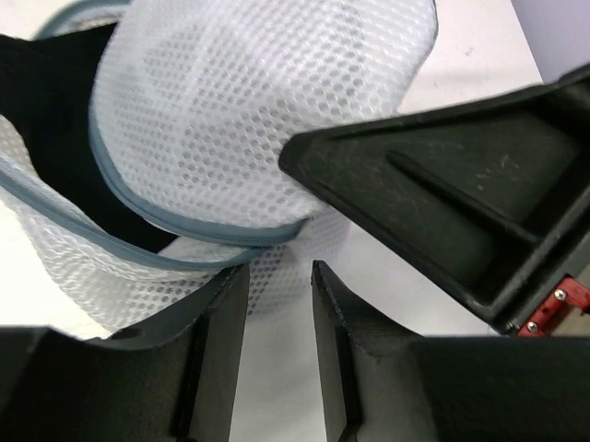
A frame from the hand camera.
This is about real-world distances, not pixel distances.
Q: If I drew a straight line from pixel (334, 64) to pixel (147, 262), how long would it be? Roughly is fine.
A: 102 mm
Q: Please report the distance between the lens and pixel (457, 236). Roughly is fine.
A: 107 mm
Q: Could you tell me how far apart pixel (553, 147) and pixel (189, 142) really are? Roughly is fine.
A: 123 mm
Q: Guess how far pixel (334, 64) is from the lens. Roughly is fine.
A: 124 mm
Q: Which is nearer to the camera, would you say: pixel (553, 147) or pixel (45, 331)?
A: pixel (45, 331)
